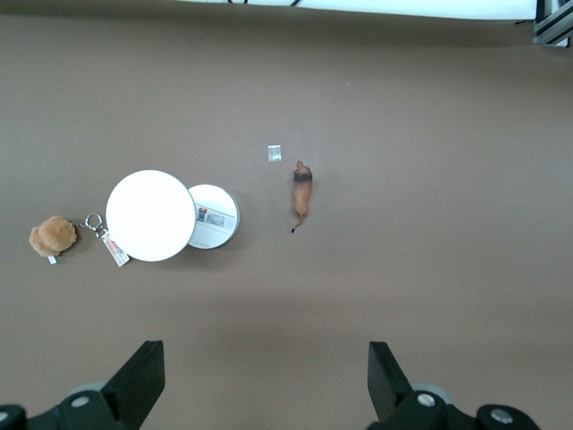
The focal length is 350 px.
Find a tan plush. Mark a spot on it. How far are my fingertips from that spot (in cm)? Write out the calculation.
Where the fingertips would meet: pixel (267, 350), depth ≈ 16.4 cm
Tan plush: pixel (55, 236), depth ≈ 62.0 cm
Forward = object depth − fingertip depth = 62.0 − 16.4 = 45.6 cm
Right of the fingertips ≈ -41.2 cm
Down from the fingertips ≈ -3.0 cm
Distance = √(forward² + right² + down²) = √(45.6² + (-41.2)² + (-3.0)²) = 61.5 cm
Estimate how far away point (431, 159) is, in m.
0.667
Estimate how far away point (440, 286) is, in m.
0.670
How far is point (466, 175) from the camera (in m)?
0.668
